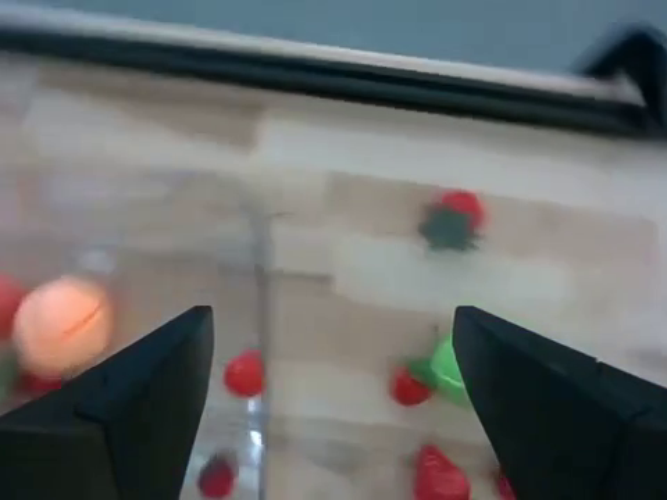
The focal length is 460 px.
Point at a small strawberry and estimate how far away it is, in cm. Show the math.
Position in the image: (439, 478)
Opposite edges: (416, 472), (463, 472)
Span in the image = 463 - 416 = 47 px
Actual span ≈ 2.7 cm
Depth = focal length × actual span / span in the image = 460 × 2.7 / 47 = 26.4 cm
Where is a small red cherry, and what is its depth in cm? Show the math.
Position in the image: (242, 377)
Opposite edges: (243, 353), (243, 396)
Span in the image = 396 - 353 = 43 px
Actual span ≈ 2.5 cm
Depth = focal length × actual span / span in the image = 460 × 2.5 / 43 = 26.7 cm
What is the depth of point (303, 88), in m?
0.323
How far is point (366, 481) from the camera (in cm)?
27.8
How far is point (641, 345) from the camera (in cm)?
28.6
